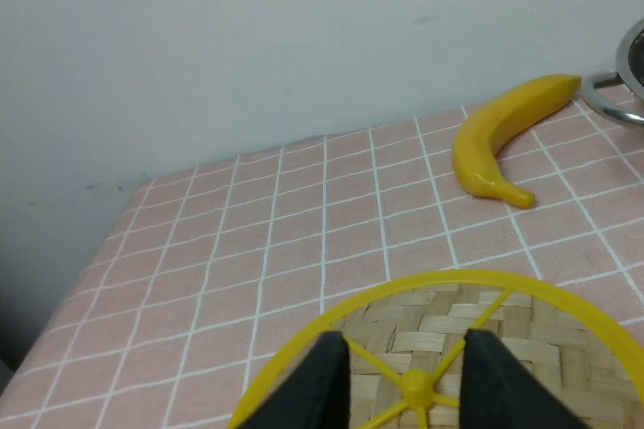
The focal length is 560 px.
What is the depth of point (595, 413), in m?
0.24
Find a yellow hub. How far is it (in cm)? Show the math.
Location: (416, 383)
Endpoints: (415, 368), (418, 407)
Span in the image = √((418 - 415)² + (407 - 368)²) = 39 px
True span ≈ 1.8 cm
Distance from the camera = focal length · true span / span in the image = 560 · 1.8 / 39 = 25.8 cm
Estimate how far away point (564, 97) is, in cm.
48.4
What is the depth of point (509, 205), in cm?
39.4
